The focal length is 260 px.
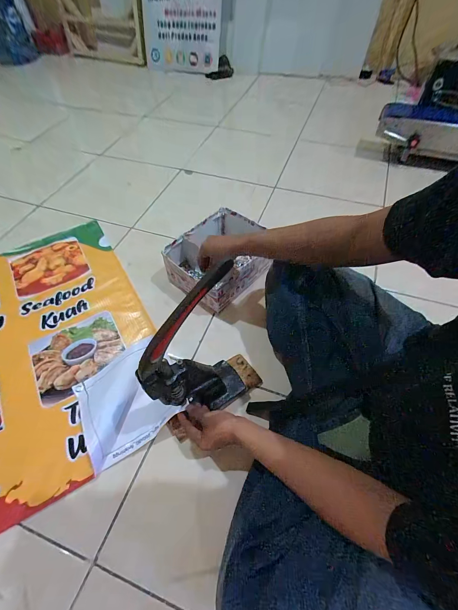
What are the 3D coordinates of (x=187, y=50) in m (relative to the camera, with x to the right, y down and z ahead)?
(-0.271, -1.635, 1.962)

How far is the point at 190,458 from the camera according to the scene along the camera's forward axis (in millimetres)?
477

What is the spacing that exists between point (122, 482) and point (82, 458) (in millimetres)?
98

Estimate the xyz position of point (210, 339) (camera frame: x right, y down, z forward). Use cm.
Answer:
(-4.8, 10.1, 67.8)

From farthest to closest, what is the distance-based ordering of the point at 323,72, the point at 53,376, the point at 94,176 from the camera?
the point at 323,72
the point at 94,176
the point at 53,376

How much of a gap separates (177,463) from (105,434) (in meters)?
0.167

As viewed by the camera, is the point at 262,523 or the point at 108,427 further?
the point at 108,427

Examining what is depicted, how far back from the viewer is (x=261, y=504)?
342 millimetres

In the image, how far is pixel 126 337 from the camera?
66.3 centimetres

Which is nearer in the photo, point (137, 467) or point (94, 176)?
point (137, 467)

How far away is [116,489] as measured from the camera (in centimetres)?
44.9

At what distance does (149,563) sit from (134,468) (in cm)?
15.6

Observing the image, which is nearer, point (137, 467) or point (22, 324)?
point (137, 467)

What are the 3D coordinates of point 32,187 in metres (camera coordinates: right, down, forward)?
(-1.017, -0.585, 1.428)

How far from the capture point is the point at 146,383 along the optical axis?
358mm

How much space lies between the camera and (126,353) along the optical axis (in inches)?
23.74

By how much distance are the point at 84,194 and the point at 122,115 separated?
1.917 ft

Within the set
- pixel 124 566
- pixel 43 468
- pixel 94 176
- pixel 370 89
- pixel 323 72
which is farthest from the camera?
pixel 323 72

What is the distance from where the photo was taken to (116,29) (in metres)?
1.932

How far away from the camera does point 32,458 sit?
18.82 inches

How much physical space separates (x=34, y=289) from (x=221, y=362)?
0.624 metres

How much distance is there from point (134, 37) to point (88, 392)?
236.8cm

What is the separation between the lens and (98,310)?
2.332 ft
